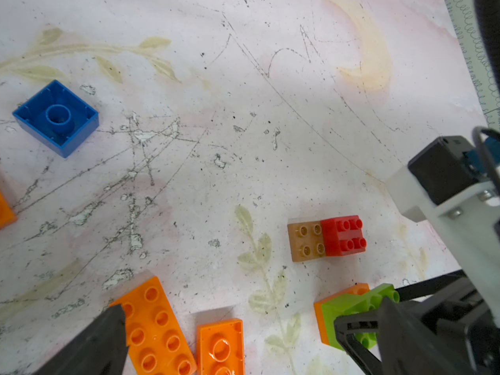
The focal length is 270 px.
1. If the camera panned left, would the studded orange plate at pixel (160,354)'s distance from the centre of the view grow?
no
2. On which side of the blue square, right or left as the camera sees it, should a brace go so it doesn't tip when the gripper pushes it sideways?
left
